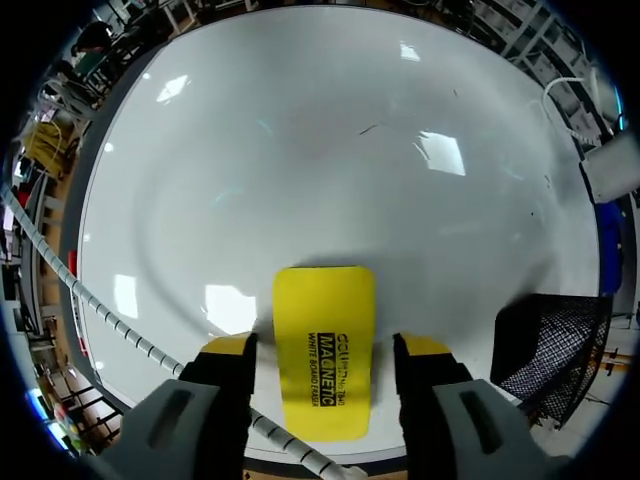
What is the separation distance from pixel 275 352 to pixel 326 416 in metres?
0.052

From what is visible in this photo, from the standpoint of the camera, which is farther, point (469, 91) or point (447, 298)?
point (469, 91)

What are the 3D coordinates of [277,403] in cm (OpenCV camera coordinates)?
(-3.3, 11.0, 11.3)

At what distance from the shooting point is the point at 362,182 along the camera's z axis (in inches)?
5.15

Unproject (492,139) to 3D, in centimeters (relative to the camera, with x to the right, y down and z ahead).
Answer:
(16.6, -10.5, 14.0)

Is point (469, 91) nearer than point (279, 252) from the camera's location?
No

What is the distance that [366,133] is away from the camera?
0.445ft

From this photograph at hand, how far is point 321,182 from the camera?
0.428 ft

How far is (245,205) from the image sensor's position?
12.8 cm

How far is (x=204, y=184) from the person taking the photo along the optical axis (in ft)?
0.426

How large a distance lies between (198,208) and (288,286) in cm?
9.1

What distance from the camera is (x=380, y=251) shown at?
12.6cm

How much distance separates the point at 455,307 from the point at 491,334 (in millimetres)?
52

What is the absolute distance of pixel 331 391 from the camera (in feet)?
0.285

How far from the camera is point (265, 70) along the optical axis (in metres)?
0.145

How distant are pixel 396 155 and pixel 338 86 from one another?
0.081m

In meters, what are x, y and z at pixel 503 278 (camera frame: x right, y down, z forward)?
(0.145, 0.027, 0.124)

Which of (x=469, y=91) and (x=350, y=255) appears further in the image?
(x=469, y=91)

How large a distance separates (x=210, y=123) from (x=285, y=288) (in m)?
0.151

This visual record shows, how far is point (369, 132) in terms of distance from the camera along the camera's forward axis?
13.6 centimetres

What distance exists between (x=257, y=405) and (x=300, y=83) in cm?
25.6
